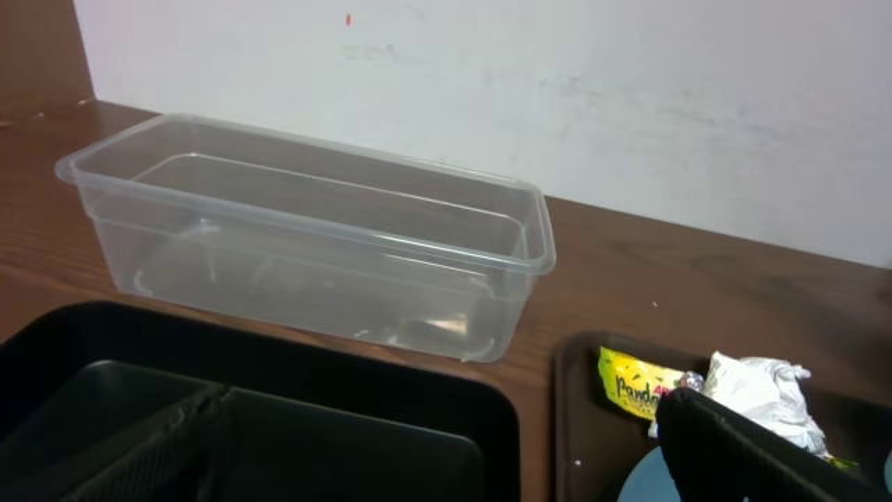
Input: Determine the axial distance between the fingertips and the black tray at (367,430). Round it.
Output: 0.12m
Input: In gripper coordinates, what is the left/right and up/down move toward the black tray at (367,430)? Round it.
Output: Left: 0.05m and down: 0.14m
